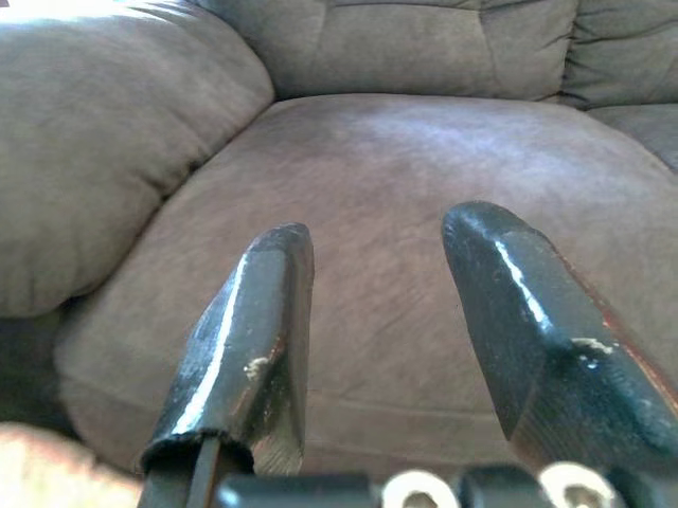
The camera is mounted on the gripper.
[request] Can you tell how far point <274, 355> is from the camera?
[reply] 5.7 centimetres
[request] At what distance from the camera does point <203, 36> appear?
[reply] 55.6 centimetres
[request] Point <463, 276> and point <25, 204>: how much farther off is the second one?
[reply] 16.4 centimetres
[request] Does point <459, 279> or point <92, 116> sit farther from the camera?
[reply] Point <92, 116>
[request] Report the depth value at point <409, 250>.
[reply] 30.7 centimetres
